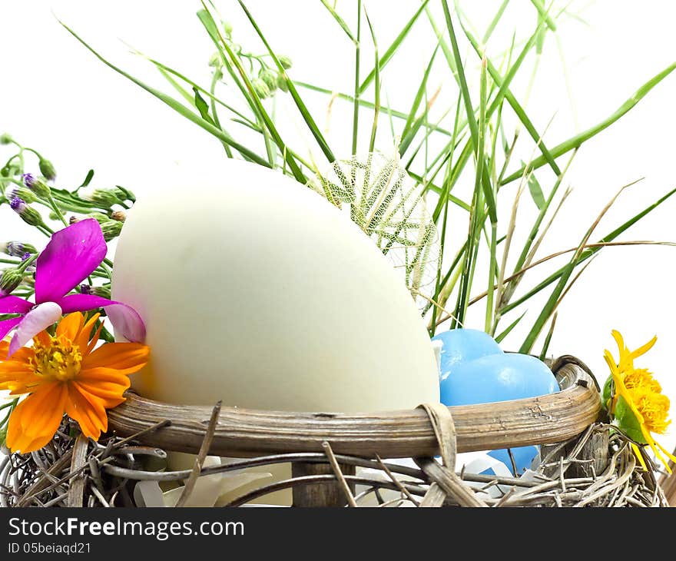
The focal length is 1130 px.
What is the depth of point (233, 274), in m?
0.21
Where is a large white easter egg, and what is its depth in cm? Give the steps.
Location: (269, 300)
Opposite edges: (121, 234), (437, 376)
Span in pixels = √((437 − 121)² + (376 − 234)²) = 346 px
Actual span ≈ 6.6 cm
Distance = focal length × actual span / span in pixels = 1130 × 6.6 / 346 = 21.6 cm
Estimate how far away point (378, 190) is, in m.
0.28
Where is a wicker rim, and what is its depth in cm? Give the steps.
Location: (366, 428)
Opposite edges: (116, 432), (596, 413)
Span in pixels = √((596 − 116)² + (432 − 413)²) = 480 px
Actual span ≈ 8.3 cm
Distance = focal length × actual span / span in pixels = 1130 × 8.3 / 480 = 19.5 cm
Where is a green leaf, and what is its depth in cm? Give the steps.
Location: (176, 105)
Opposite edges: (59, 22), (268, 167)
Span in pixels = √((268 − 59)² + (167 − 22)²) = 254 px
Actual span ≈ 6.2 cm
Distance = focal length × actual span / span in pixels = 1130 × 6.2 / 254 = 27.6 cm
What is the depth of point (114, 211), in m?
0.26
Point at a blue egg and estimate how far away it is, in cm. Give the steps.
Location: (500, 389)
Opposite edges: (471, 361), (537, 453)
Span in pixels = √((537 − 471)² + (453 − 361)²) = 113 px
Actual span ≈ 2.5 cm
Distance = focal length × actual span / span in pixels = 1130 × 2.5 / 113 = 25.0 cm
